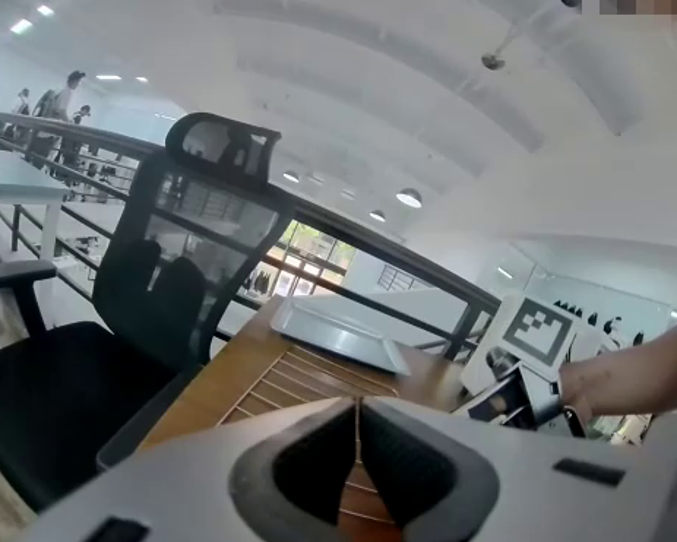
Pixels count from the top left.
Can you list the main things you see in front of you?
I see a black office chair, a wooden table with a wire rack and a pale shallow dish-like object on it, a railing, ceiling lights, a person's arm by a second gripper-like device, and some people in the background.
Using depth, how far is the rack at pixel (301, 376) from the tray at pixel (339, 329) in meters?
Roughly 0.249 m in a straight line.
Check if the tray at pixel (339, 329) is closer to camera than the rack at pixel (301, 376).
No.
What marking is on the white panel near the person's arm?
It has a square black-and-white marker with a blocky pattern, like a fiducial tag.
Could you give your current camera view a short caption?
Gripper over a wooden table beside a railing
